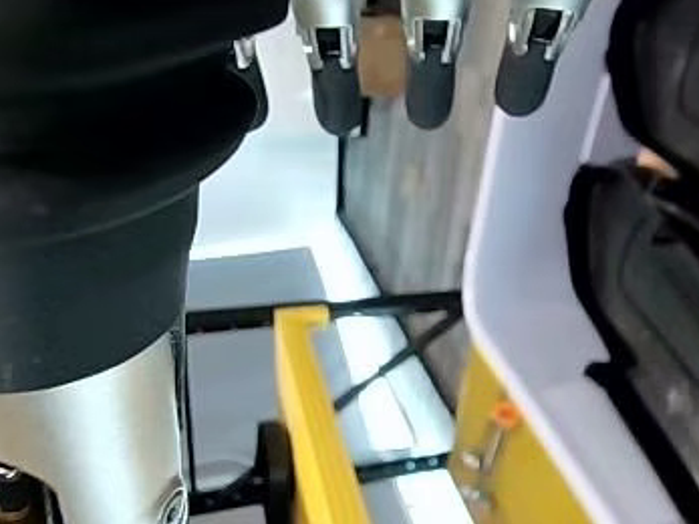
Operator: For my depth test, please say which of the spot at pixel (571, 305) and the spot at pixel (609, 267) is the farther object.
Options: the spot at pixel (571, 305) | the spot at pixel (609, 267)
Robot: the spot at pixel (571, 305)
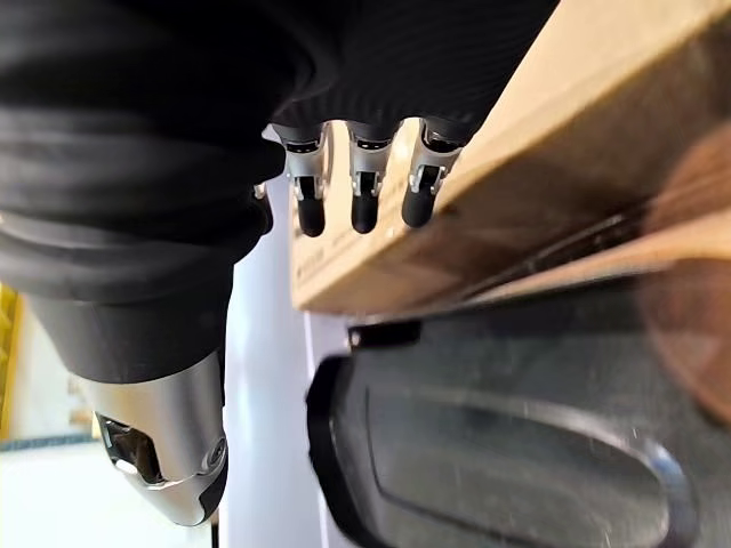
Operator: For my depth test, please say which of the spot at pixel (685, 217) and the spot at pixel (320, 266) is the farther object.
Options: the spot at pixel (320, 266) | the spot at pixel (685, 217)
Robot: the spot at pixel (320, 266)
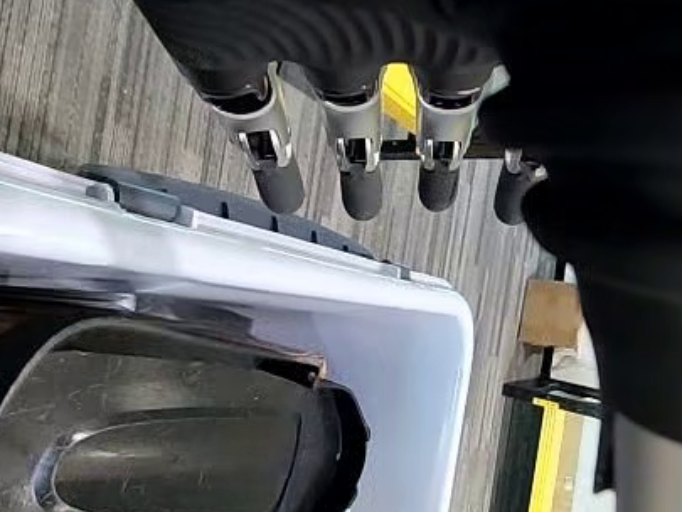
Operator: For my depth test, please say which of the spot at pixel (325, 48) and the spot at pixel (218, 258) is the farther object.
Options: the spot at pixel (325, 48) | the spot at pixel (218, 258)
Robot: the spot at pixel (218, 258)
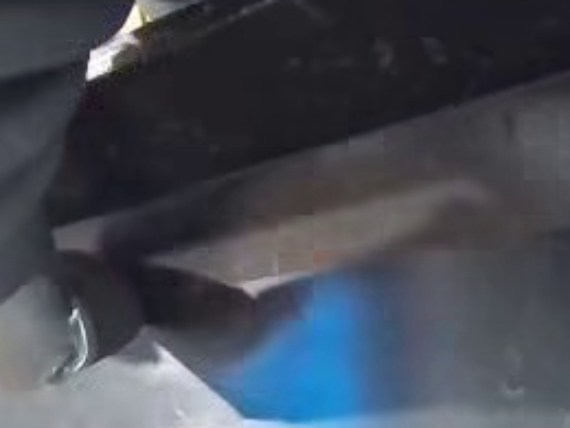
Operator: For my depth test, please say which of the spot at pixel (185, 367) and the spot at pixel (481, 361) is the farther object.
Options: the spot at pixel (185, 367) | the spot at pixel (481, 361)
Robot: the spot at pixel (185, 367)
